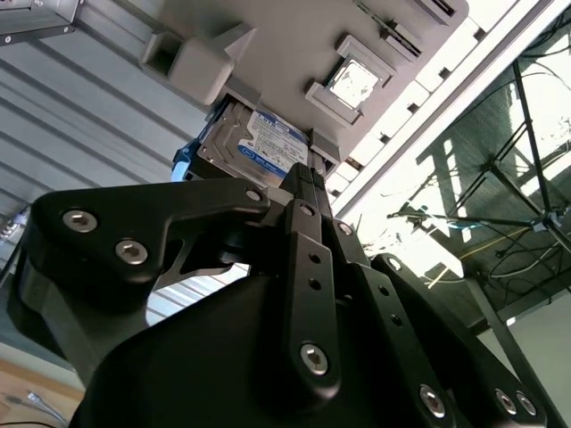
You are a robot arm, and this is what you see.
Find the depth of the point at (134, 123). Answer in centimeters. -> 37.0 cm
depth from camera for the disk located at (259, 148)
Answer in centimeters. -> 26.6 cm
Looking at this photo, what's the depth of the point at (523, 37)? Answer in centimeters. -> 30.6 cm
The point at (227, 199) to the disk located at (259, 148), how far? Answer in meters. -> 0.167 m
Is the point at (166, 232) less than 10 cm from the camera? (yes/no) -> Yes
